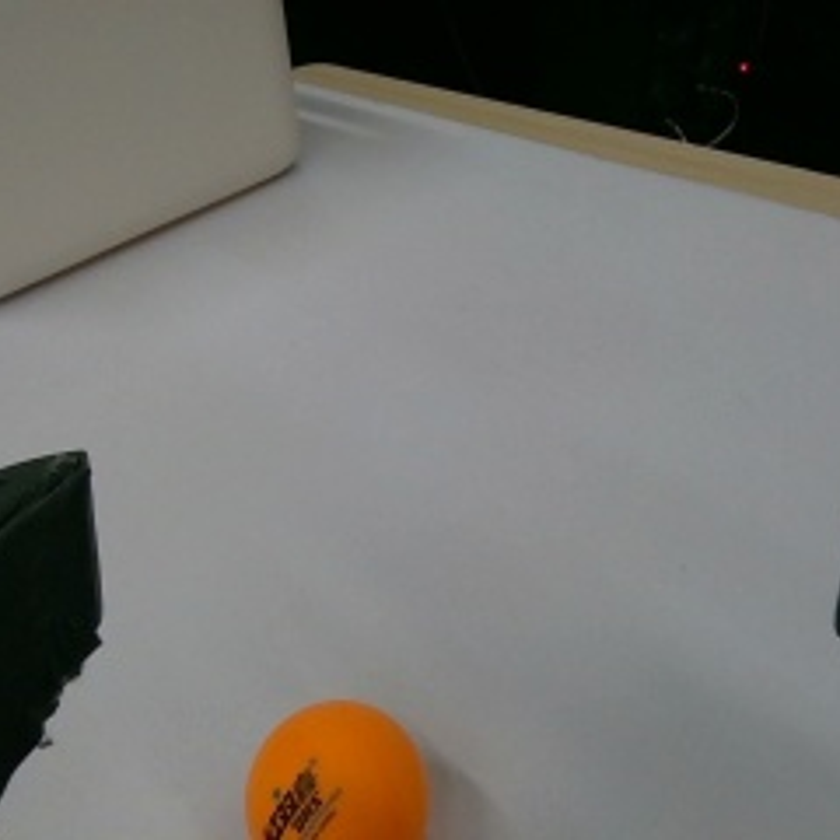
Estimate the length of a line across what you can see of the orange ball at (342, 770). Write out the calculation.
Physical size ≈ 3.8 cm
Edge pixels: (250, 770), (425, 770)
Size in the image = 425 - 250 = 175 px
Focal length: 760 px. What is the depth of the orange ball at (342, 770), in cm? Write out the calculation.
Distance = focal length · physical size / size in the image = 760 · 3.8 / 175 = 16.5 cm
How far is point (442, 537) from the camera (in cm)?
24.6
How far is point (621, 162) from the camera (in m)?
0.46
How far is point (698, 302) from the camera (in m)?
0.33
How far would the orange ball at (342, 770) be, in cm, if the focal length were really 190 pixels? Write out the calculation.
Distance = focal length · physical size / size in the image = 190 · 3.8 / 175 = 4.1 cm
